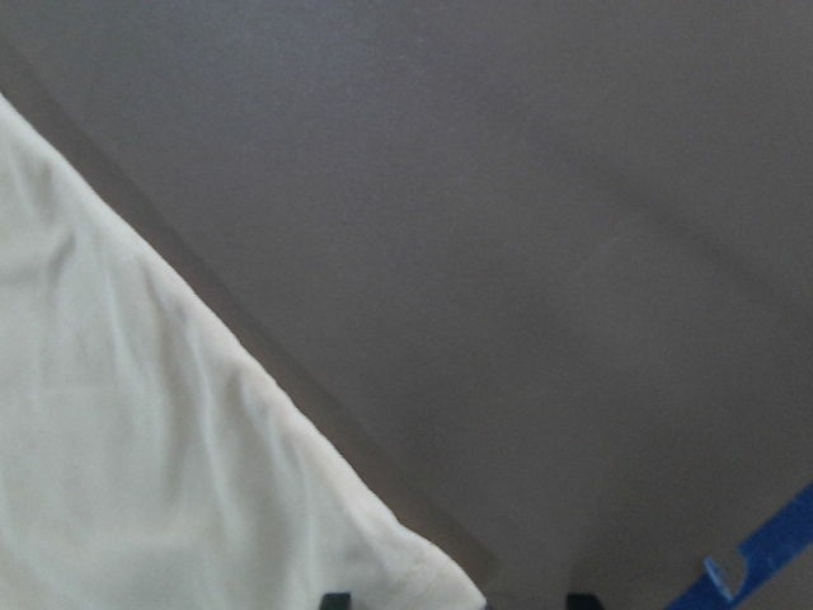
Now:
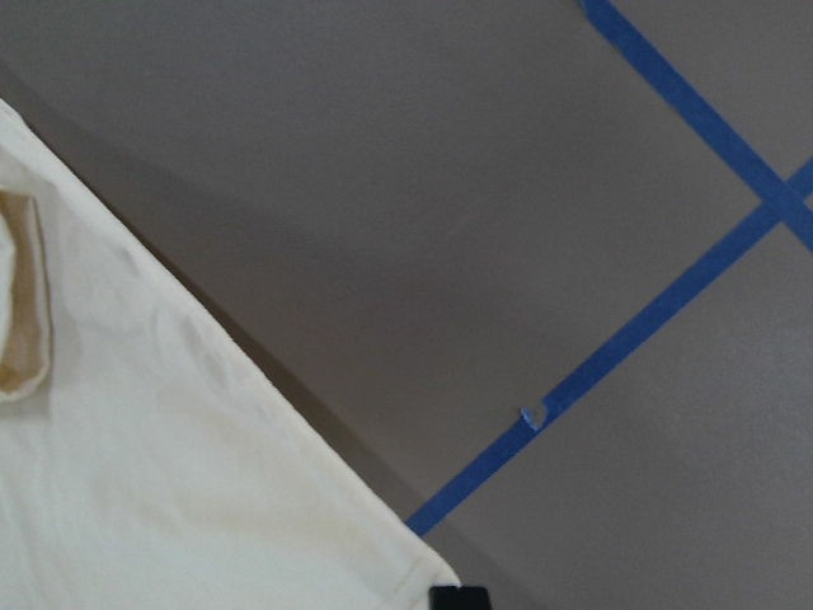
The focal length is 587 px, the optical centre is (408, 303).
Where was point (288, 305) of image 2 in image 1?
[326, 368]
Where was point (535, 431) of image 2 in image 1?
[728, 601]
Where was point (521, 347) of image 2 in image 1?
[699, 453]
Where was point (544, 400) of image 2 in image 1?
[742, 547]
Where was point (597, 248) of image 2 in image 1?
out of view
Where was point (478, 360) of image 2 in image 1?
[626, 471]
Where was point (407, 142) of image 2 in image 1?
[519, 134]
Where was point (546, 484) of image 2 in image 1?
out of view
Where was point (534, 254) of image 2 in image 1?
[718, 303]
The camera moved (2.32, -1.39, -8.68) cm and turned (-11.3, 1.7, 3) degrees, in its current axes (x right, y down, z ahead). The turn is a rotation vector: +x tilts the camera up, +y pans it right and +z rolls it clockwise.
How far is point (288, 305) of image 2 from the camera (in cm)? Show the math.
Match in image 1: (326, 368)
Lens distortion: small
Without the rotation = (326, 368) rotated by (11.3, -1.7, -3) degrees = (309, 257)
Shift in y = 257 − 305 = -48 px
Pixels from centre = 257 − 303 = -46 px
Depth = (focal length × move down − pixels from centre × move ahead) / shift = (587 × (-1.39) − (-46) × (-8.68)) / (-48) = (-815.93 − 399.28) / (-48) = -1215.21 / (-48) = 25.3 cm
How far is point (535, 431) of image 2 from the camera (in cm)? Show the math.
Match in image 1: (728, 601)
Lens distortion: small
Without the rotation = (728, 601) rotated by (11.3, -1.7, -3) degrees = (695, 449)
Shift in x = 695 − 535 = 160 px
Pixels from centre = 695 − 408 = 287 px
Depth = (focal length × move right − pixels from centre × move ahead) / shift = (587 × 2.32 − 287 × (-8.68)) / 160 = (1361.84 − (-2491.16)) / 160 = 3853 / 160 = 24.1 cm
